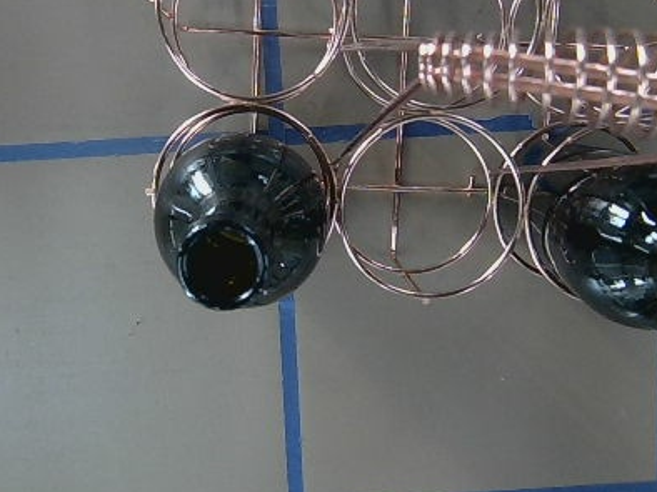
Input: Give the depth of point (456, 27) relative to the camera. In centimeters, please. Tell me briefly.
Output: Roughly 45.3 cm from the viewpoint.
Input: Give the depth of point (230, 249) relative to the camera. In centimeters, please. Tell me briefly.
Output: Roughly 21.5 cm from the viewpoint.
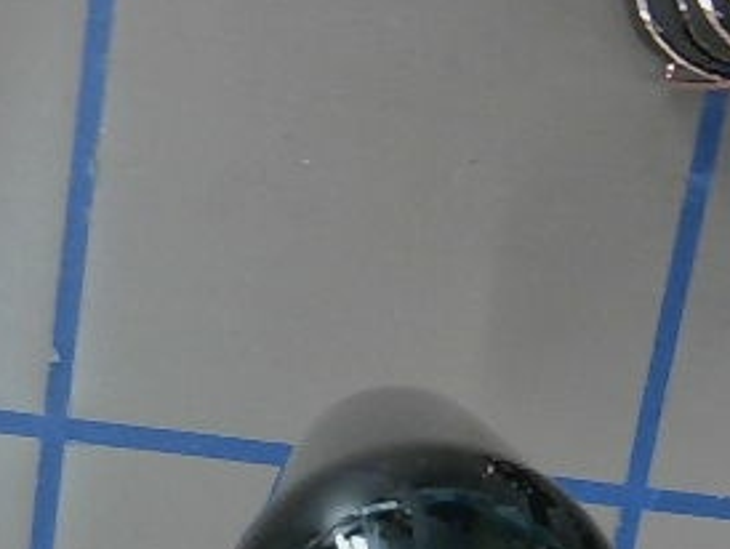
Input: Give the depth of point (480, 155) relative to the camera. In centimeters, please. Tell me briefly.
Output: Roughly 49.5 cm from the viewpoint.
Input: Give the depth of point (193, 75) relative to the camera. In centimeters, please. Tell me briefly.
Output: Roughly 48.4 cm from the viewpoint.
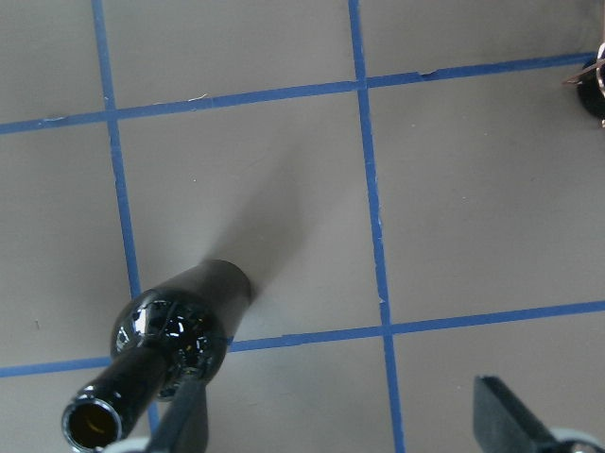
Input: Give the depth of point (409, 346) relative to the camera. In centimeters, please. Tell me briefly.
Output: Roughly 42.7 cm from the viewpoint.
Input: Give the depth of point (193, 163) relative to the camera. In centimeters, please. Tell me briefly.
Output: Roughly 41.9 cm from the viewpoint.
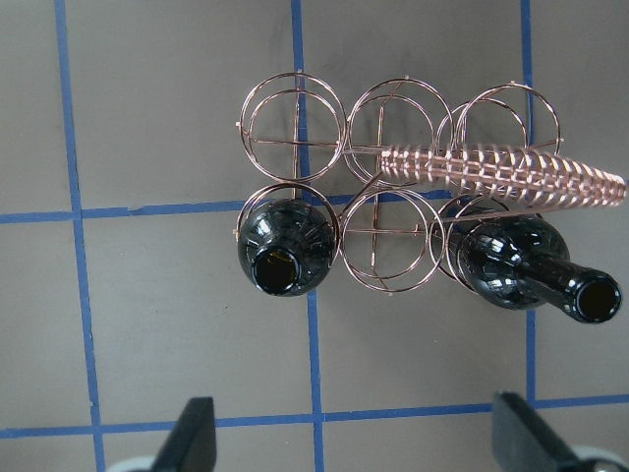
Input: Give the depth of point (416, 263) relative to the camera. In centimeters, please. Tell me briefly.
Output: Roughly 45.1 cm from the viewpoint.
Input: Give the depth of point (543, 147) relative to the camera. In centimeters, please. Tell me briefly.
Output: Roughly 47.5 cm from the viewpoint.
